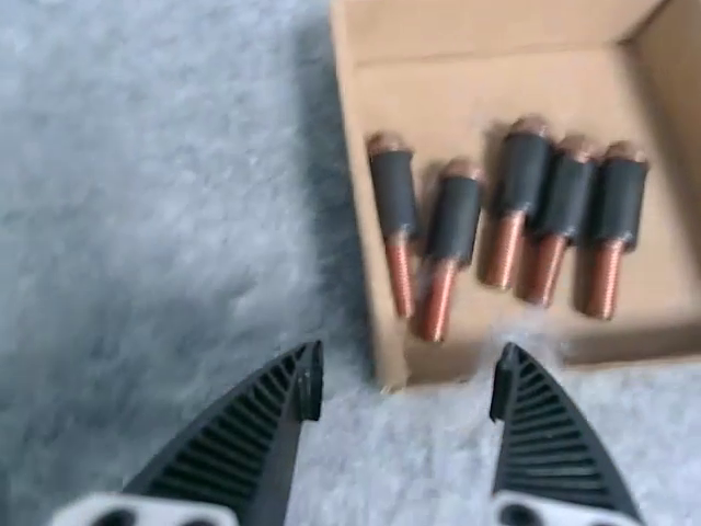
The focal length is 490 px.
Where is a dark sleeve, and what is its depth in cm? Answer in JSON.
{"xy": [393, 192], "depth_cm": 18.6}
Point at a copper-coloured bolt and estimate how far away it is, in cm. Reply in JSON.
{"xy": [437, 301], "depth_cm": 17.8}
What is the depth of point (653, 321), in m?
0.190
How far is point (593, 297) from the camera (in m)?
0.188
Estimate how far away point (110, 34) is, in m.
0.223
